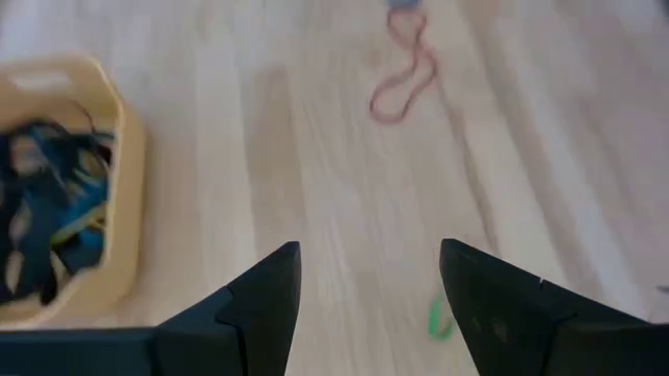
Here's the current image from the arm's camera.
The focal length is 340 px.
Straight-line distance, gripper fingertips to the yellow bin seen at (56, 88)? Tell me briefly.
=> roughly 32.5 cm
